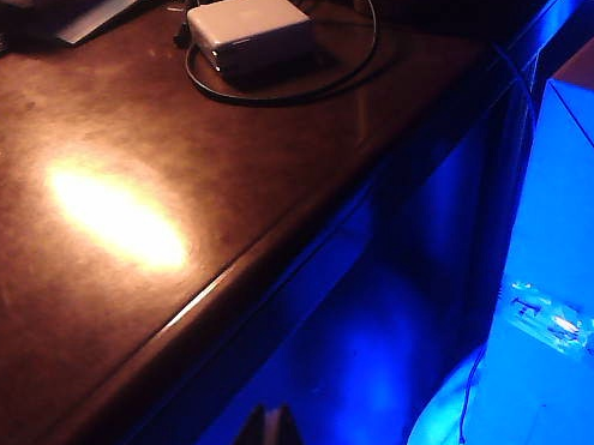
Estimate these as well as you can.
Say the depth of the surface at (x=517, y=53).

0.445 metres

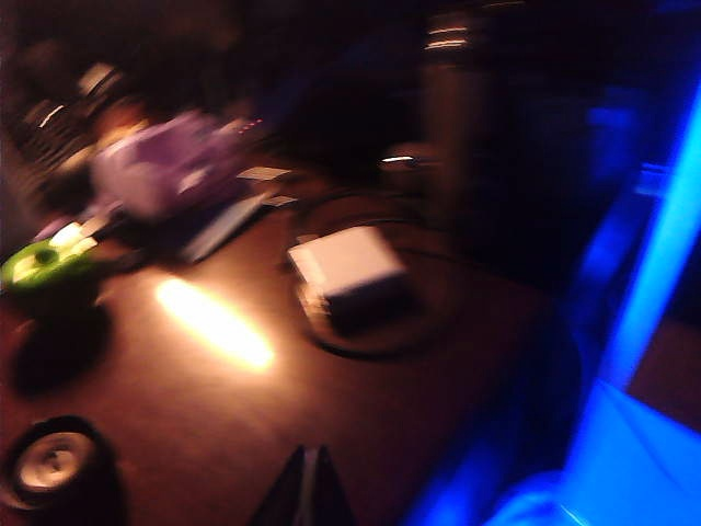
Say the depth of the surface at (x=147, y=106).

0.861 metres

